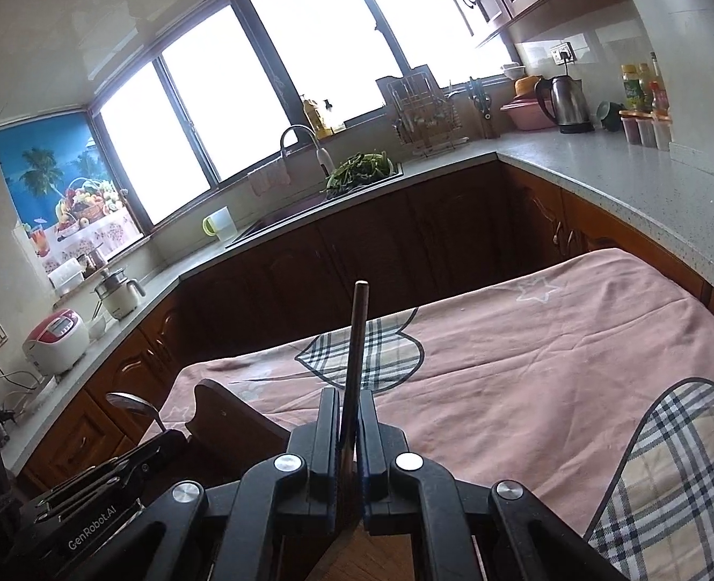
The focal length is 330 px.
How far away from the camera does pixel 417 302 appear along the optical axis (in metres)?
1.332

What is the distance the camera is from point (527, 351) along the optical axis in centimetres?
31.0

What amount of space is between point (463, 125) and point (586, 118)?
0.581 metres

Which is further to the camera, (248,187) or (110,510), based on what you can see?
(248,187)

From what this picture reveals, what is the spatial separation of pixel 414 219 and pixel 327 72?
1.105 metres

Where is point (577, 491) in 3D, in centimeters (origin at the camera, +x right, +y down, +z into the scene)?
(16.4, 14.1, 16.7)

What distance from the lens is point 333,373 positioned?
1.339ft

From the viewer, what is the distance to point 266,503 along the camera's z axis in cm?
6.0

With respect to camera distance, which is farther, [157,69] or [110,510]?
[157,69]

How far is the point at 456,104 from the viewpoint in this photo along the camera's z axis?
1279mm

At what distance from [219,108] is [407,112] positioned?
3.879 ft

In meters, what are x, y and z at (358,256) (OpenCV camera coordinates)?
(0.006, -0.131, 1.260)

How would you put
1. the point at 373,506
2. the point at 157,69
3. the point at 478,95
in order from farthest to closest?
the point at 157,69
the point at 478,95
the point at 373,506

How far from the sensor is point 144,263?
185.2 cm

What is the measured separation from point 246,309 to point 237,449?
1.349 meters

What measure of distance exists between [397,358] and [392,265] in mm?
902

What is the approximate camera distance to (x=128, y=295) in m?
1.180

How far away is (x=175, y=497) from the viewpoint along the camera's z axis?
0.187 feet

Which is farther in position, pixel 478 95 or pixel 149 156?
pixel 149 156

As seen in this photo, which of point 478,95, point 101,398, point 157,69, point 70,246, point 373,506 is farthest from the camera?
point 157,69

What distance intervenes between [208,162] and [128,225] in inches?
29.55

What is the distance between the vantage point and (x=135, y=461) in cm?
13.3

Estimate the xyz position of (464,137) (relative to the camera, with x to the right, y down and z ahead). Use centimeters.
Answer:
(49.3, -69.8, 134.0)
